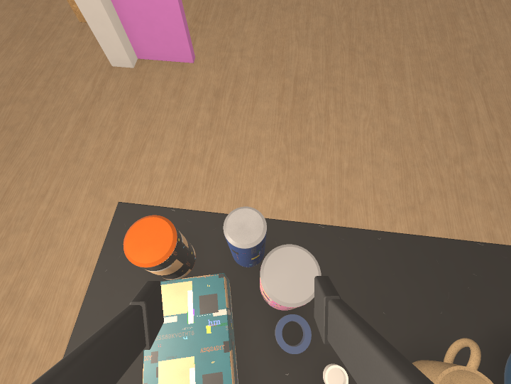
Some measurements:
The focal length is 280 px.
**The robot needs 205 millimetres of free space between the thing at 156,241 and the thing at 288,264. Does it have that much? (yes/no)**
No

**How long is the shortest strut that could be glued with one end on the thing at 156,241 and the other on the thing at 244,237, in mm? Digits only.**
59

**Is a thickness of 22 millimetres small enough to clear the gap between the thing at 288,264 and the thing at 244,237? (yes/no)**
No

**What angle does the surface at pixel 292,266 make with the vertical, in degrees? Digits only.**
90

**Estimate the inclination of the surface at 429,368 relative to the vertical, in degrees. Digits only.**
1

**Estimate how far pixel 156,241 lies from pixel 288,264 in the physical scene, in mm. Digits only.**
163

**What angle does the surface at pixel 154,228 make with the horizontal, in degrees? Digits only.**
0

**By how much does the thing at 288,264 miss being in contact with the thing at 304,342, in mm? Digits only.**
6

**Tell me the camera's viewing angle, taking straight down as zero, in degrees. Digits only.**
25

